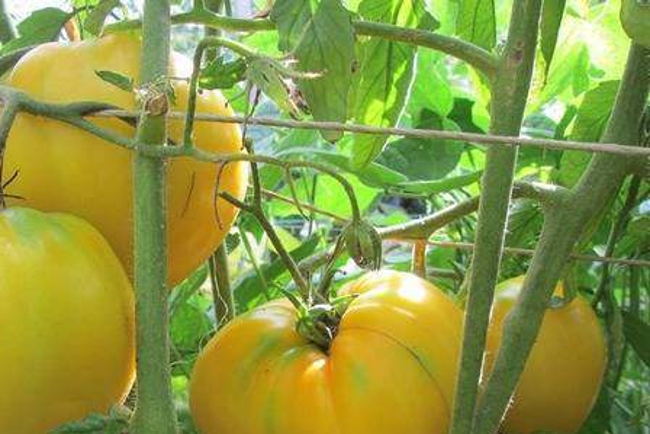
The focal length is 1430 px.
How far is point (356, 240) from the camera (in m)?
0.490
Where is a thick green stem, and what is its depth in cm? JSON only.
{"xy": [563, 243], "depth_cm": 48.6}
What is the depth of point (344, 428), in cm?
51.0
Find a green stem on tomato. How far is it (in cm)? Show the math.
Pixel: (359, 31)
Opposite edges: (106, 28), (495, 57)
Size in the image = √((495 − 106)² + (57 − 28)²) = 390 px
Physical size ≈ 13.4 cm
Distance = focal length × physical size ÷ size in the image = 1430 × 13.4 ÷ 390 = 49.1 cm
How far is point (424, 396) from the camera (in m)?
0.513
